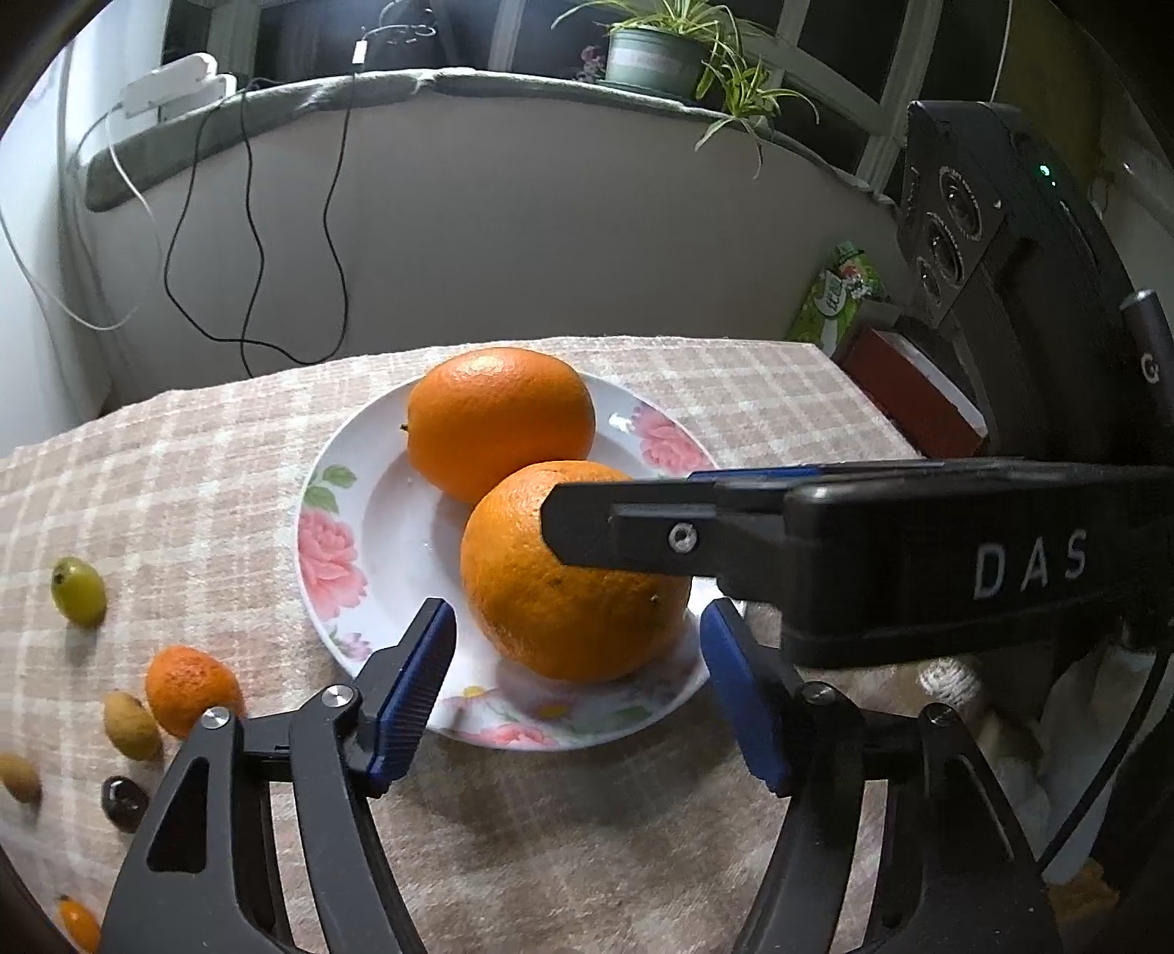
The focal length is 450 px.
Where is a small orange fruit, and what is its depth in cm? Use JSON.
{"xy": [577, 624], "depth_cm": 11.4}
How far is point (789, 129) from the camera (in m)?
1.138
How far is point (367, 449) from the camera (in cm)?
17.9
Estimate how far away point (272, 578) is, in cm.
15.8
